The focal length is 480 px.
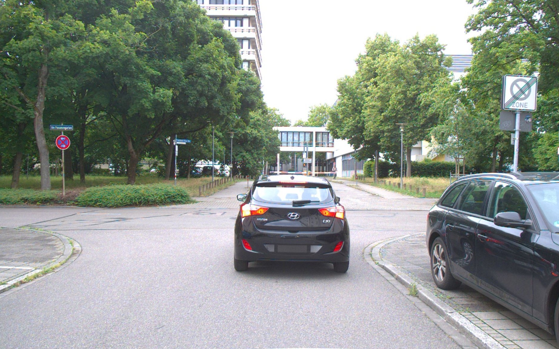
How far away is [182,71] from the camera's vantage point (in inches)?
1032

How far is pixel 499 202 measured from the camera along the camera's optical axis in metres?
5.13

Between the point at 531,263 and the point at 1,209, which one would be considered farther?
the point at 1,209

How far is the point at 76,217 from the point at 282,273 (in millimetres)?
11779

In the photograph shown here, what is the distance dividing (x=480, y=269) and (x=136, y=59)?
22030mm

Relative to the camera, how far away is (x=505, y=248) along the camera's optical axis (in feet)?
15.0

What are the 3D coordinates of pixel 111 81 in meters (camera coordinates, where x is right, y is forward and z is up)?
(-9.89, 28.61, 5.22)

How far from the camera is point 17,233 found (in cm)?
1215

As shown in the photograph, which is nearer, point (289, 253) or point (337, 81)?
point (289, 253)

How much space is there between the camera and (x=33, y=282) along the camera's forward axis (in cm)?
718

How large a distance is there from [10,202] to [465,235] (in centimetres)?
2065

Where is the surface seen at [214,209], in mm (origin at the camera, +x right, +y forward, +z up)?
(-2768, 20569, -1403)

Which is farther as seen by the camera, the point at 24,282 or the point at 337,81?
the point at 337,81

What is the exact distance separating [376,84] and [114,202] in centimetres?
3270

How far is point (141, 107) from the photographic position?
24.2 m

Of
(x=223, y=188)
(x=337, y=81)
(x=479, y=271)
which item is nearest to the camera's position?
(x=479, y=271)

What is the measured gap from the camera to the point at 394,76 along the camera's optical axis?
4130 cm

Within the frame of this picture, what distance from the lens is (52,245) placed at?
10.4 m

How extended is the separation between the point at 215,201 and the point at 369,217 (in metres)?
9.45

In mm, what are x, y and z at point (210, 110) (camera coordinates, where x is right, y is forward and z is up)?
(-4413, 31026, 3890)

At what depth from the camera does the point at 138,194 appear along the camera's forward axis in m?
21.2

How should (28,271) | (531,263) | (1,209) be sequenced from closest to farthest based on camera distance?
(531,263)
(28,271)
(1,209)

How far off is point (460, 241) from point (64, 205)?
19.1m
